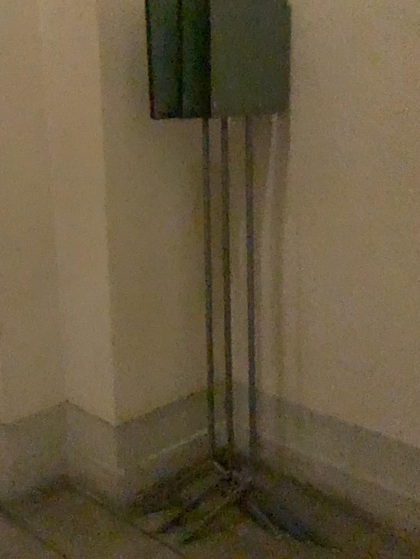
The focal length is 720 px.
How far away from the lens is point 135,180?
2.46m

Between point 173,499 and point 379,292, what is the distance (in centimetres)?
106

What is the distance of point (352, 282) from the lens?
2464 millimetres

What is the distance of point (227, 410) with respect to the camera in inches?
117

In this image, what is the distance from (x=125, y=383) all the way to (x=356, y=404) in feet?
2.66

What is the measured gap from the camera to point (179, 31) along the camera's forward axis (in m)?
2.18

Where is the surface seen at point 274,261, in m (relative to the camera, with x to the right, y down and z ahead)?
(0.24, -0.07, 2.69)

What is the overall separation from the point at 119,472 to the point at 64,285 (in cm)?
70

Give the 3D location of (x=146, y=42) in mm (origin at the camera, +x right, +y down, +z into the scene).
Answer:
(-207, -771, 2273)

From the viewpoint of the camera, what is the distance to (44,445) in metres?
2.66

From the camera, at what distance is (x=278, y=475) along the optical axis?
9.35 feet

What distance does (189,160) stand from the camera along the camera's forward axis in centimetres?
261

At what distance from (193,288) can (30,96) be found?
3.09ft

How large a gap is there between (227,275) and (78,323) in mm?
606

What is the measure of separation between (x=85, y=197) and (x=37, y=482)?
1088mm

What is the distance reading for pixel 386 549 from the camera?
241 cm

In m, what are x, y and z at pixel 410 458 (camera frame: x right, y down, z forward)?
(0.66, 0.59, 2.45)

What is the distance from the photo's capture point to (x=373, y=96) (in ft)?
7.39
